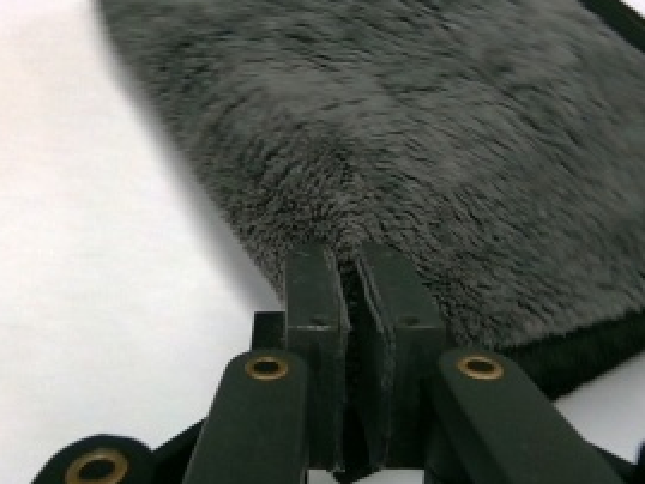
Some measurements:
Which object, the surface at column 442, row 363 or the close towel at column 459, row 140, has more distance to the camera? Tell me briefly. The close towel at column 459, row 140 sits farther back.
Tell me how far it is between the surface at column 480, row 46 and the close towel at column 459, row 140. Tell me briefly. They're about 4.6 cm apart.
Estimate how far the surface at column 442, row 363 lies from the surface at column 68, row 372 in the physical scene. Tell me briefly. Estimated: 10.2 cm.
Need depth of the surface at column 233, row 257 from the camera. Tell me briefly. That's 14.4 cm.
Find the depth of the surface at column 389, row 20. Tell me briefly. About 19.4 cm.
